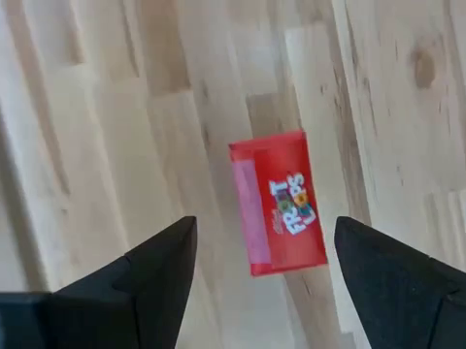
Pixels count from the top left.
Operator: How far is the red-pink box seen at column 281, row 203 from me, looking through this camera in cm? Reply in plain English.
Robot: The depth is 15.7 cm.
Operator: How far should the hand move laterally to line up with the red-pink box seen at column 281, row 203 in cm? Reply in plain English.
Robot: It's 0.9 cm to the right.
